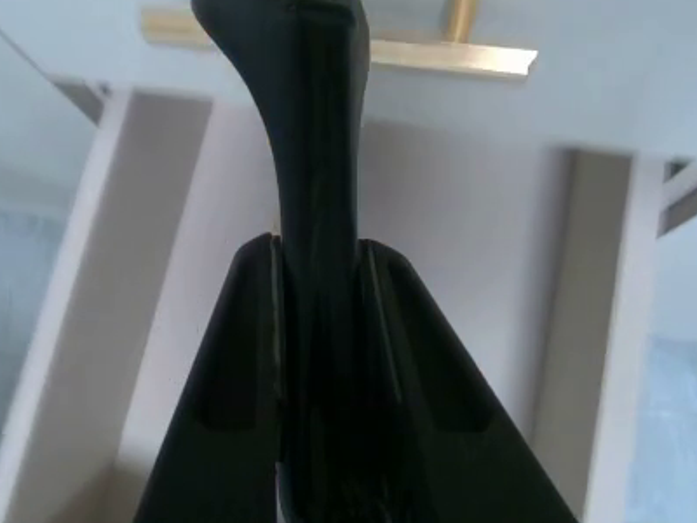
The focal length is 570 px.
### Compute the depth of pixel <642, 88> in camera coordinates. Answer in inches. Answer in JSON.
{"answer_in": 12.3}

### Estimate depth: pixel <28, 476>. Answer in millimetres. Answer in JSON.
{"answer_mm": 339}

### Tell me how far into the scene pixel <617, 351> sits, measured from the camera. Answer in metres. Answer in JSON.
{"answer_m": 0.363}

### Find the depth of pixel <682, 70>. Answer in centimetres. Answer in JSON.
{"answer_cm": 29.6}

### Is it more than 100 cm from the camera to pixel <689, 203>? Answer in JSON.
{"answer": false}

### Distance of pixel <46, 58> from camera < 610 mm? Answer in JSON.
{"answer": true}

